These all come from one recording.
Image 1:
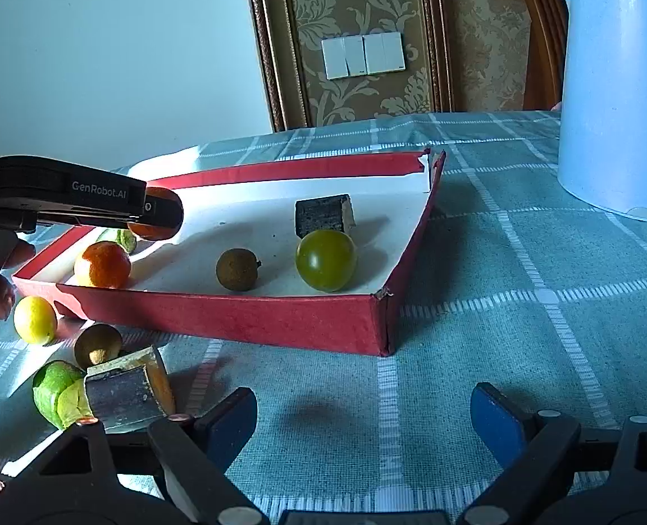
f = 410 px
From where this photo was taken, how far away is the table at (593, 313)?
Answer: 0.182 m
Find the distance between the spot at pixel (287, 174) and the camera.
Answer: 0.365 m
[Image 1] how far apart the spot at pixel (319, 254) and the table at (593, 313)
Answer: 0.149 m
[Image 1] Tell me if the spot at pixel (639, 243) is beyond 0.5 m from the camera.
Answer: no
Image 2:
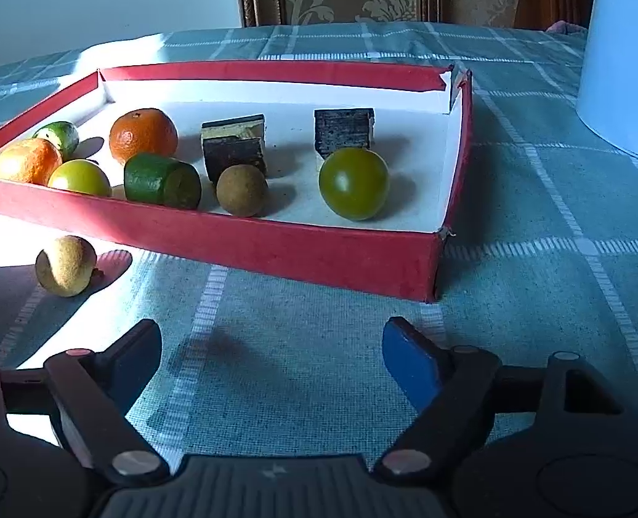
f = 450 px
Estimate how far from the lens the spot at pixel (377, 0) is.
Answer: 0.798 m
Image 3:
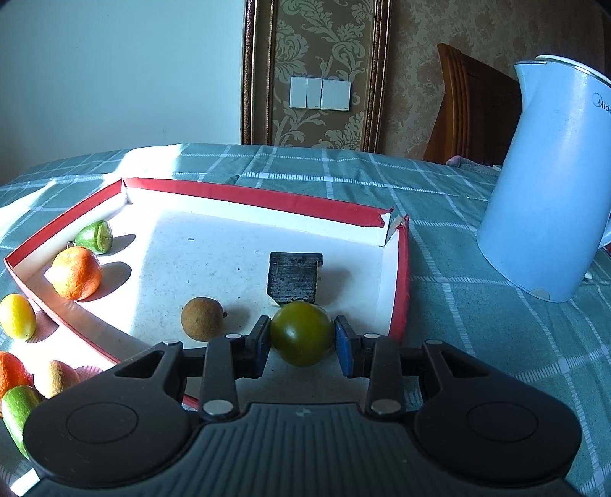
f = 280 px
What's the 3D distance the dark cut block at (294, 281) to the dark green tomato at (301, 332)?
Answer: 0.049 m
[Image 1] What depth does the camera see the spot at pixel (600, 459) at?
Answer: 0.073 m
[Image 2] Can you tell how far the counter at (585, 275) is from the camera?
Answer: 0.188 m
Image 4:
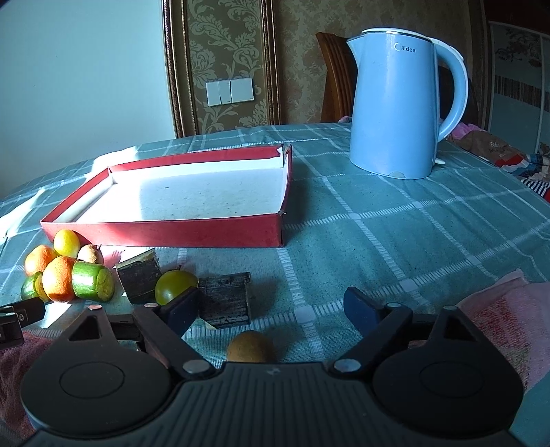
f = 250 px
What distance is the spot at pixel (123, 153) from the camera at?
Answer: 0.574 m
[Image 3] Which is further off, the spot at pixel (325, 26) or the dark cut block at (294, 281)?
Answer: the spot at pixel (325, 26)
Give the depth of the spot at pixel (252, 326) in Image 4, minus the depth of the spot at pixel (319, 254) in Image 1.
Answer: -0.061 m
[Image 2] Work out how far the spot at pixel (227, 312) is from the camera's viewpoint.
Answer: 0.185 m
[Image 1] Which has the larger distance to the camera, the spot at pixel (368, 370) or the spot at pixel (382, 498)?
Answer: the spot at pixel (368, 370)
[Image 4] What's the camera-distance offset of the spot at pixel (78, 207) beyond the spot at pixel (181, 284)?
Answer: 0.150 m
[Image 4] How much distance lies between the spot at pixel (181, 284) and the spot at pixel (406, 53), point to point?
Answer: 0.384 m
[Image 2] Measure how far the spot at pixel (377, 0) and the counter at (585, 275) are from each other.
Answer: 0.797 m
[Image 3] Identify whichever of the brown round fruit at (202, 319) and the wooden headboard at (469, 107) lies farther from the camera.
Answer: the wooden headboard
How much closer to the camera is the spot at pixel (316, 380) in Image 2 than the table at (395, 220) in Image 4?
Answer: 0.098 m
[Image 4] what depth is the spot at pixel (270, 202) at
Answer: 0.293 m
